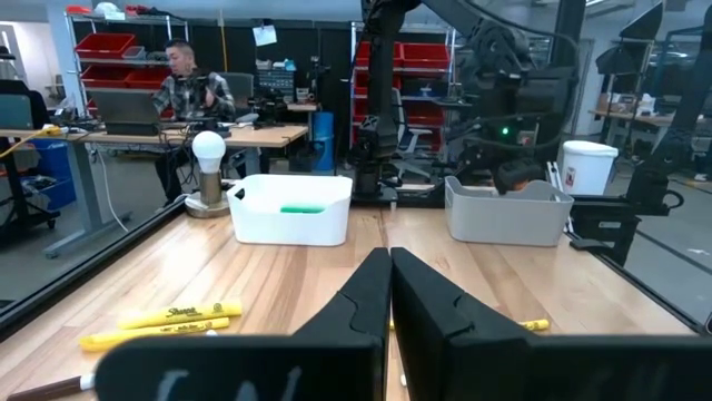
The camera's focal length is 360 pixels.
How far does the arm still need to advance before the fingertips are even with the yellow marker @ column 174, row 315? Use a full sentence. In the gripper's forward direction, the gap from the tips to the yellow marker @ column 174, row 315 measures 22.6 cm.
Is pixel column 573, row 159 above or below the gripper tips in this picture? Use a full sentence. In the picture, pixel column 573, row 159 is above the gripper tips.
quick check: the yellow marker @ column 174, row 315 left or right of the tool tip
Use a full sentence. To grasp the yellow marker @ column 174, row 315, the jaws have to slide left.
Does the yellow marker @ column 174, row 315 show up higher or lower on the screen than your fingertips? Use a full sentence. The yellow marker @ column 174, row 315 is lower in the photo.
